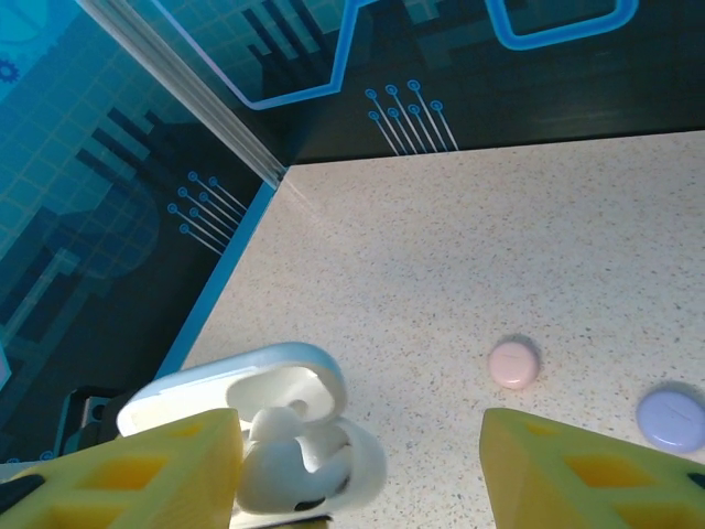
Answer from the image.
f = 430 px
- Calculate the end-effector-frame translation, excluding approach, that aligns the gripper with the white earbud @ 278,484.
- Left 18 mm and down 13 mm
